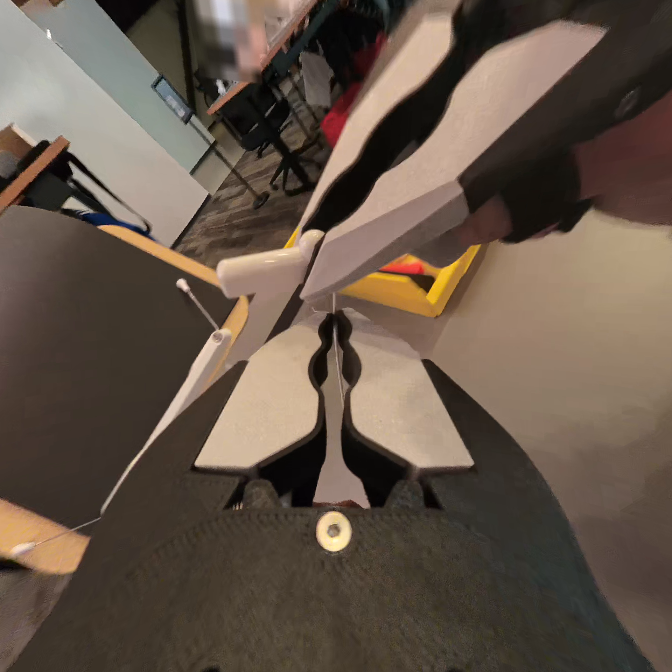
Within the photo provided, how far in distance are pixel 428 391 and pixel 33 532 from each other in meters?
0.404

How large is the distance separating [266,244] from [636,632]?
2.671 metres

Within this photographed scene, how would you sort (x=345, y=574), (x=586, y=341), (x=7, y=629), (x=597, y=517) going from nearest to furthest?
(x=345, y=574) < (x=597, y=517) < (x=586, y=341) < (x=7, y=629)

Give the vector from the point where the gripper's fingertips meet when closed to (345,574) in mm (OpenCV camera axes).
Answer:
(1, 48, -99)

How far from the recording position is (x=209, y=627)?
0.039 metres

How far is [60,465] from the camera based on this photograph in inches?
11.19

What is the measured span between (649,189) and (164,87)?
132.03 inches

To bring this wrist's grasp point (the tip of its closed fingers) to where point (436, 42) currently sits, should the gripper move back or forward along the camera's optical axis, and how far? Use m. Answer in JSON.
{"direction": "back", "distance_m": 0.049}

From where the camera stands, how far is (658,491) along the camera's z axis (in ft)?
0.692

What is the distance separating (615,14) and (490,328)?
12.11 inches

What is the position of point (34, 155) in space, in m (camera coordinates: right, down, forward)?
(-1.229, -0.735, 1.151)

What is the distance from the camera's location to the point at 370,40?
263.1 centimetres

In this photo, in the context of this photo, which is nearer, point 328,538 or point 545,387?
point 328,538

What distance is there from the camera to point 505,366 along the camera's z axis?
30.9cm

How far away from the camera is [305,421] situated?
0.240 feet

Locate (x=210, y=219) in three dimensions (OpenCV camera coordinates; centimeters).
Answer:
(-174.2, -161.1, 391.5)

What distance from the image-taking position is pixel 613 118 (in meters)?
0.067

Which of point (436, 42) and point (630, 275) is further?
point (630, 275)

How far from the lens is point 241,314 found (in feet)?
1.176

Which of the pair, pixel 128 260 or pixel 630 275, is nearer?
pixel 630 275

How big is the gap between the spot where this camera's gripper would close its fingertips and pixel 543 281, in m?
0.312

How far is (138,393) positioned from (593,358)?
18.47 inches

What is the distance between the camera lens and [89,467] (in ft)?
0.942

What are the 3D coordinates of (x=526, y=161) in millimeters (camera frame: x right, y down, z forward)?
(49, -45, 72)

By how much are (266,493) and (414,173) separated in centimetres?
9.3

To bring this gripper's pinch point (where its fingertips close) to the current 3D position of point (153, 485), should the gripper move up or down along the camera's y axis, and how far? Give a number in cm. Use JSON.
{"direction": "down", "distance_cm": 4.2}

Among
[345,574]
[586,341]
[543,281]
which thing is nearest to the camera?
[345,574]
